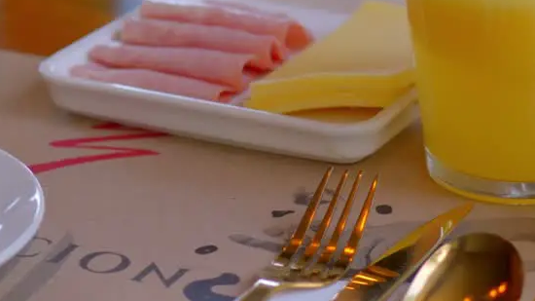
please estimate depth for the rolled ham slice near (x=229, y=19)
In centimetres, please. 90.0cm
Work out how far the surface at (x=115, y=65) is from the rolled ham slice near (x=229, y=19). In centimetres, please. 6.5cm
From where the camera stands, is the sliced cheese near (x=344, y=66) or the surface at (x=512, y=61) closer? the surface at (x=512, y=61)
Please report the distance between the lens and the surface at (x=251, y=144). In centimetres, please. 81.3cm
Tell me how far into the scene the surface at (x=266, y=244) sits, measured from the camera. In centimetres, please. 72.7cm
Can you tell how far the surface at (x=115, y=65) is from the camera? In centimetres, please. 87.5cm
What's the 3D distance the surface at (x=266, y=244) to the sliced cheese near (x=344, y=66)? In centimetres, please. 15.2cm
